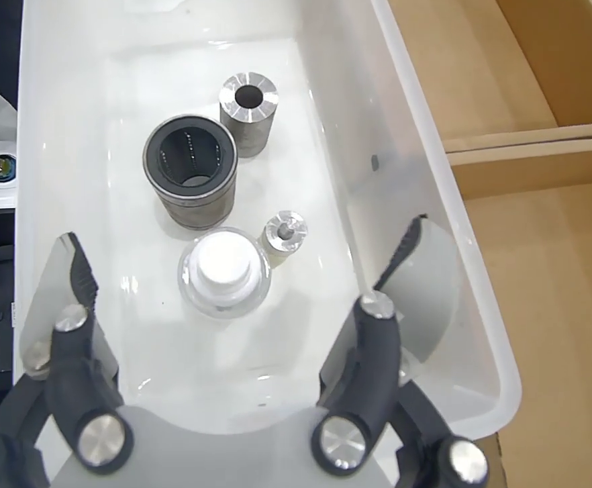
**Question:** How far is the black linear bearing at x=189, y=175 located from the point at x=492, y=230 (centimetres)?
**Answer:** 23.3 cm

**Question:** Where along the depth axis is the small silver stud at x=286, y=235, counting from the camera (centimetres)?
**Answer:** 19.1 cm

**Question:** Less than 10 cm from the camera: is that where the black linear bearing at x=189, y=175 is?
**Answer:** No

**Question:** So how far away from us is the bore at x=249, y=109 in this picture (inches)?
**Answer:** 7.7 in

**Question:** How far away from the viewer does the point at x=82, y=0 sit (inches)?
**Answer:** 7.2 in

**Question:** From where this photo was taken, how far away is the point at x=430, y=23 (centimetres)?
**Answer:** 29.6 cm

